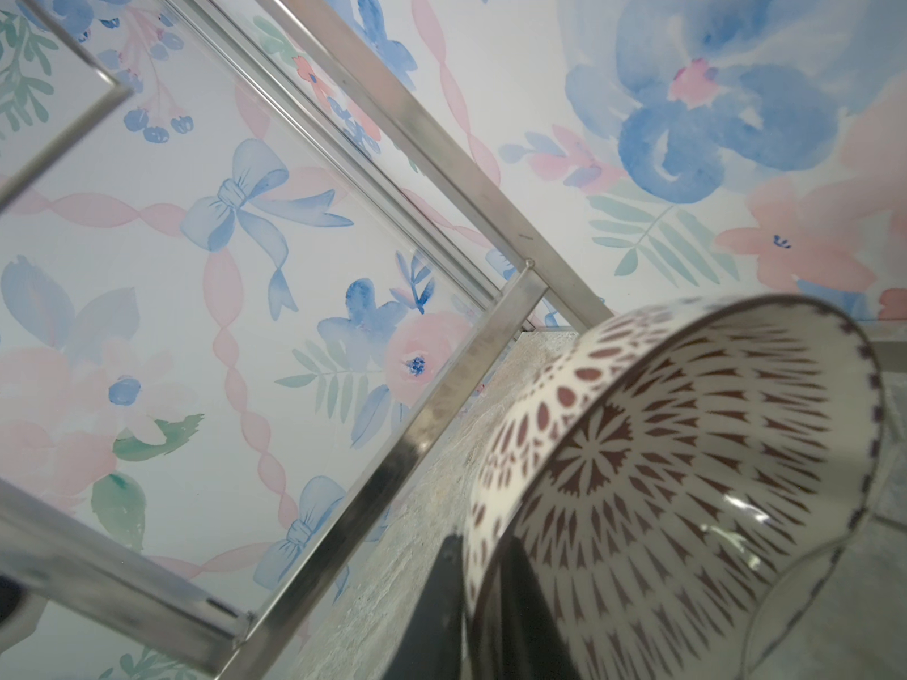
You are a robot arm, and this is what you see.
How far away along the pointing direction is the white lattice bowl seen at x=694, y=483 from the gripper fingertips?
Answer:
38 millimetres
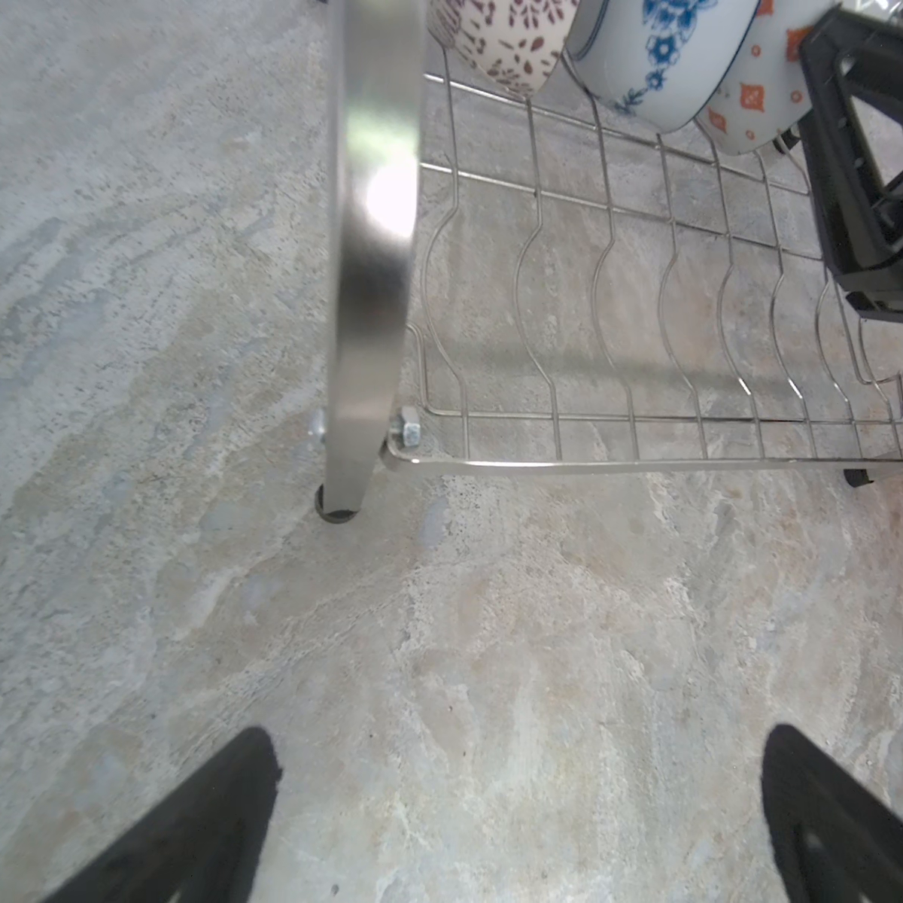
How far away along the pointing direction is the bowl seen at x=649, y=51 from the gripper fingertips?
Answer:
154 millimetres
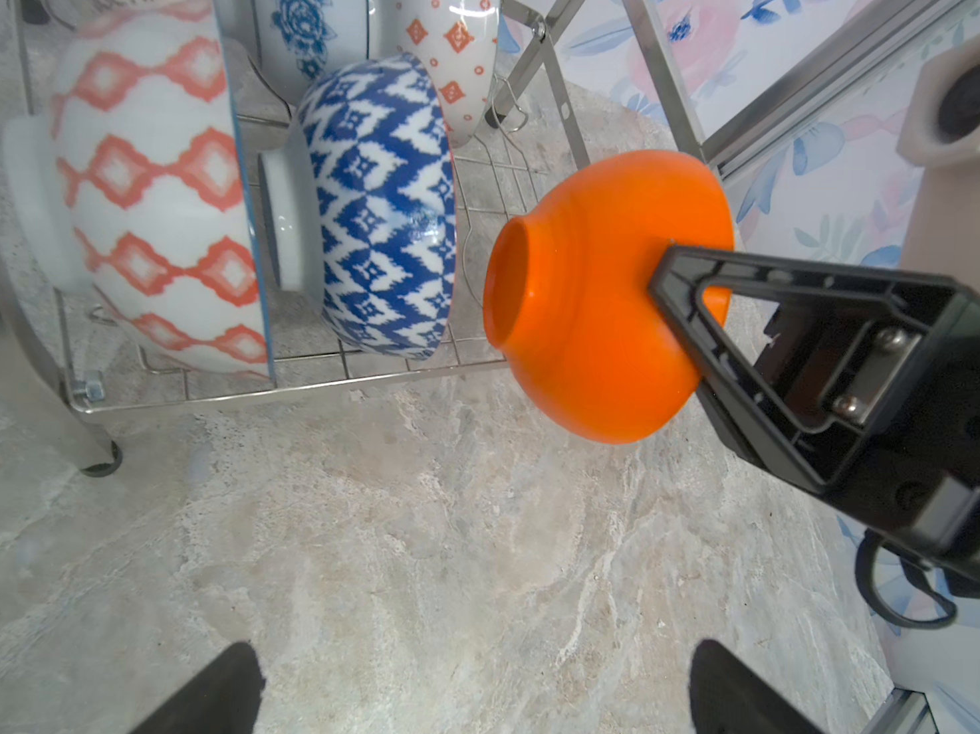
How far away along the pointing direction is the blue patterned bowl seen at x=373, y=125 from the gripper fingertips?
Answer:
106 millimetres
